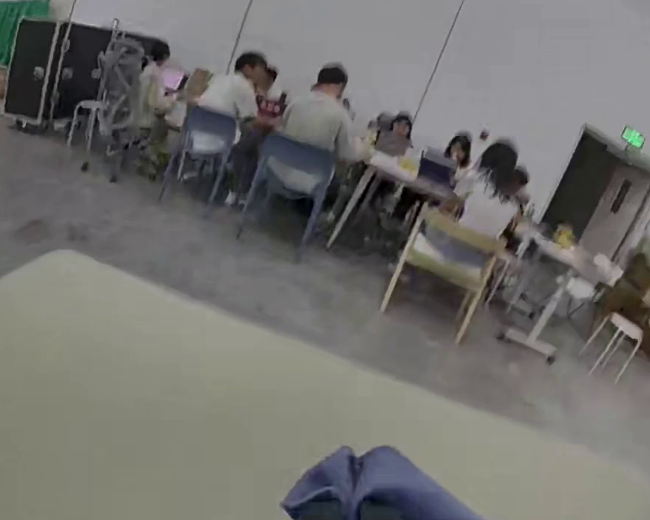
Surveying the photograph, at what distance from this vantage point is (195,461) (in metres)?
0.638

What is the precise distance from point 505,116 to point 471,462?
207.08 inches

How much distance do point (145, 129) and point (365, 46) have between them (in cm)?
316.8

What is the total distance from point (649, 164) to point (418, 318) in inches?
192.54

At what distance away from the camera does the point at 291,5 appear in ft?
16.623

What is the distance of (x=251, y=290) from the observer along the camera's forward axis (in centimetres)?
231.8

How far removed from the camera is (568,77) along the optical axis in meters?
4.713

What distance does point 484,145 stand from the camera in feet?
17.189

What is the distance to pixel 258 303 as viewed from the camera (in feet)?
7.219

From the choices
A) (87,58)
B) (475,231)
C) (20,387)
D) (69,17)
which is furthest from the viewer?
(69,17)

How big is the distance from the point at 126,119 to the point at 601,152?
248.09 inches

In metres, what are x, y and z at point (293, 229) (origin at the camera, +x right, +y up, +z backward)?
(-0.263, 0.255, -3.489)

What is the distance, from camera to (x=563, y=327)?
3.661m

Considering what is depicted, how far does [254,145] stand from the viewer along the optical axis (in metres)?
3.183

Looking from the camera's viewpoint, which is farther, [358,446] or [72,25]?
[72,25]

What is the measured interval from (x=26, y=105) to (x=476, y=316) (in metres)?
5.071

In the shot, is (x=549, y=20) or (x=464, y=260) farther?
(x=549, y=20)

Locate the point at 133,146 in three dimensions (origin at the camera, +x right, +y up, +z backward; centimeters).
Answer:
(-183.9, 114.6, -376.3)

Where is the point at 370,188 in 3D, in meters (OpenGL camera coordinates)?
(0.402, 0.640, -3.731)

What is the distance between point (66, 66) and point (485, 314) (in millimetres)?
4984

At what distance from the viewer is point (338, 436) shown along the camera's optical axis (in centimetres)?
80.1

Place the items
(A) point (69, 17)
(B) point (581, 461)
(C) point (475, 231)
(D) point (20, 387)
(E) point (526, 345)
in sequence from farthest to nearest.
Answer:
1. (A) point (69, 17)
2. (E) point (526, 345)
3. (C) point (475, 231)
4. (B) point (581, 461)
5. (D) point (20, 387)

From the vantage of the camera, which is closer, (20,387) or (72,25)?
(20,387)
